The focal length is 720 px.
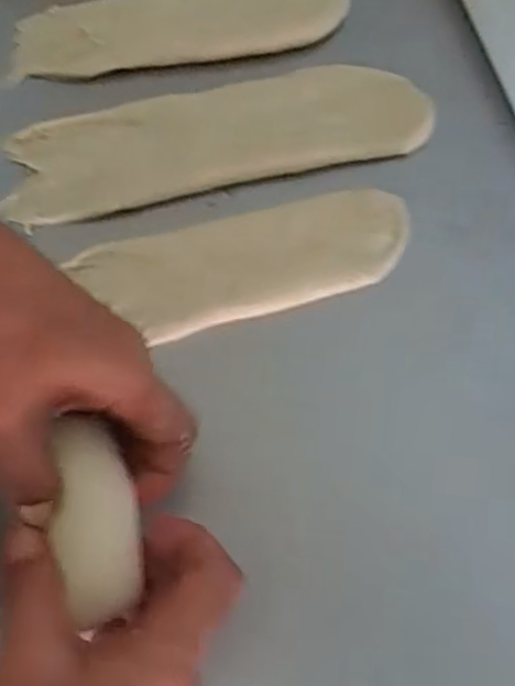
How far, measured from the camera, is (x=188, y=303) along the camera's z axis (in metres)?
0.427

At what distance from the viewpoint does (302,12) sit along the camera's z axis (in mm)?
499

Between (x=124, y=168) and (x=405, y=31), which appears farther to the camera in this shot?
(x=405, y=31)

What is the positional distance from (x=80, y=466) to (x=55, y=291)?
80 millimetres

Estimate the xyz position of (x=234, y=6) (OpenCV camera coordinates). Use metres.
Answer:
(-0.017, -0.235, 0.504)

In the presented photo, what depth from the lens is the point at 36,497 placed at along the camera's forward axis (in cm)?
30.0

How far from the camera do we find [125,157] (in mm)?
467

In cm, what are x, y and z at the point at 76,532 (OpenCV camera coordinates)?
(-7.9, 8.2, 31.0)

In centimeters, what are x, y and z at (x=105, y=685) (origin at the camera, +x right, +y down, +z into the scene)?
(-5.5, 12.3, 25.7)

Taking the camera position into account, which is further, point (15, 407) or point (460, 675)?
point (460, 675)

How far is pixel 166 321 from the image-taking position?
0.424 m

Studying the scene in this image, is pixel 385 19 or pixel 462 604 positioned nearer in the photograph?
pixel 462 604

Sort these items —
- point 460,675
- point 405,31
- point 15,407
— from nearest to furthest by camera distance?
point 15,407 → point 460,675 → point 405,31

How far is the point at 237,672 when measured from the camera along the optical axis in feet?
1.413

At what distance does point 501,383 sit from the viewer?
461 mm

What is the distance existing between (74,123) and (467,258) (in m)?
0.270

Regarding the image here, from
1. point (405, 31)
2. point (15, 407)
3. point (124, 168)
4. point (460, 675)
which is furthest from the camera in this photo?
point (405, 31)

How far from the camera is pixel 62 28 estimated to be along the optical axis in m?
0.494

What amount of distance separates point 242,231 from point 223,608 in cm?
23.2

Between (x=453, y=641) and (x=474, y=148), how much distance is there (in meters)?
0.313

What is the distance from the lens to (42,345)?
282 mm

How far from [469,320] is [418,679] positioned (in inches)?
8.49

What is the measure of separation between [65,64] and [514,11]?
0.305m
